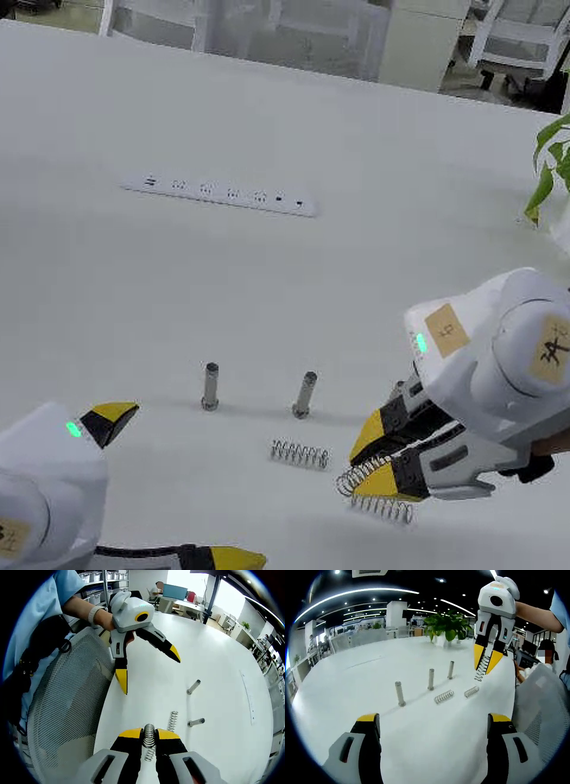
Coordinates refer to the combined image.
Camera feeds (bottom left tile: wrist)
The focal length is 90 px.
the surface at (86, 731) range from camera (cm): 20
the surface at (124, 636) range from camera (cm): 17
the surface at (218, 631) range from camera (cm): 52
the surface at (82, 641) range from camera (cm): 19
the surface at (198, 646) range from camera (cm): 36
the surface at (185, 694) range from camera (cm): 25
